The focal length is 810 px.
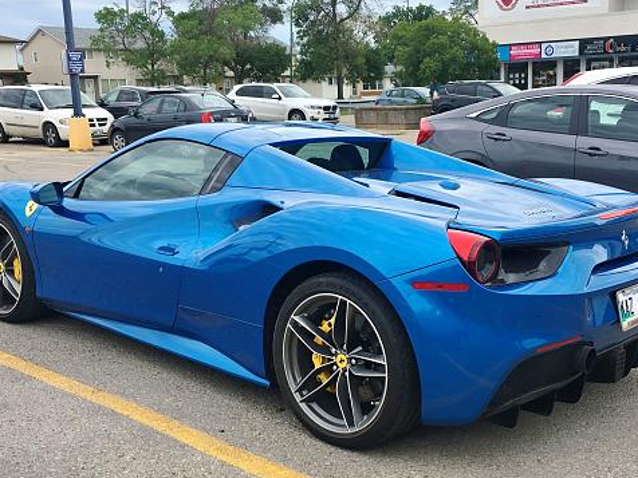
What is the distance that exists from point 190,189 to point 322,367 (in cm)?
129

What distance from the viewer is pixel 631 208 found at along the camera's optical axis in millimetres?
3696

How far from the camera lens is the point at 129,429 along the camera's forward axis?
12.0 ft

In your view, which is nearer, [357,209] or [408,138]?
[357,209]

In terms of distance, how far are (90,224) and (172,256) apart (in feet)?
2.49

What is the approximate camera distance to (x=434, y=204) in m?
3.54

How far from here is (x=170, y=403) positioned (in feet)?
13.0

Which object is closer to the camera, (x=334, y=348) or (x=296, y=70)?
(x=334, y=348)

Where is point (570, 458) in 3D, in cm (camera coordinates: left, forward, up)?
(-103, 332, -90)

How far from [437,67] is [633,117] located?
30.2 metres

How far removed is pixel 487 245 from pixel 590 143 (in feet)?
16.0

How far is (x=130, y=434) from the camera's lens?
361 cm

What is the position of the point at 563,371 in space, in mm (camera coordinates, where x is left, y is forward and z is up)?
(-958, 3174, -520)

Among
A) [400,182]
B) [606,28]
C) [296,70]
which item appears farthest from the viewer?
[296,70]

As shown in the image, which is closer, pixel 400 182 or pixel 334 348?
pixel 334 348

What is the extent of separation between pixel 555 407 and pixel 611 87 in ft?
15.2

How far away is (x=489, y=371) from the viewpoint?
9.95 feet

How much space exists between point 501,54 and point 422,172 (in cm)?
4323

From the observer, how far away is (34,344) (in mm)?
4857

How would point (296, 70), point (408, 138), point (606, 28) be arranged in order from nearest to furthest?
point (408, 138) → point (606, 28) → point (296, 70)

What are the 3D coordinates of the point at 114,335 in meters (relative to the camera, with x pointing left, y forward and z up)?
(1.27, 5.02, -0.60)

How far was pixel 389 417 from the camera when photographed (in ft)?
10.6

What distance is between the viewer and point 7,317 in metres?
5.22
